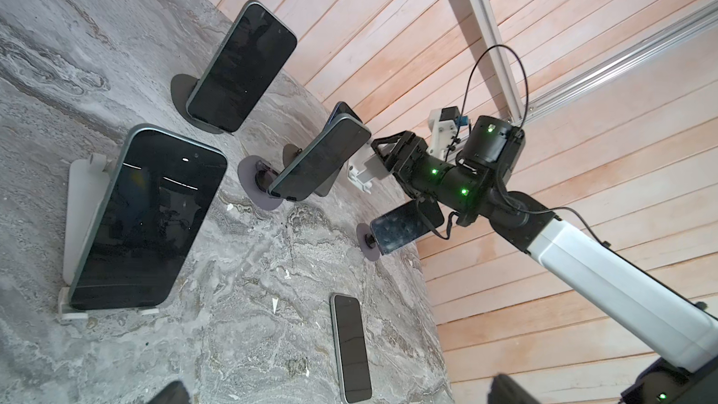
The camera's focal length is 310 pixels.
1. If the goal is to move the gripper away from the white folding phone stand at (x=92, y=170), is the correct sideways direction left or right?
right
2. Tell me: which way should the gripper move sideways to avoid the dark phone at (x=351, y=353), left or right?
left
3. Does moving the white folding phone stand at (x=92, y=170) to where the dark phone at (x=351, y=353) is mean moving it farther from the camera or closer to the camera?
farther
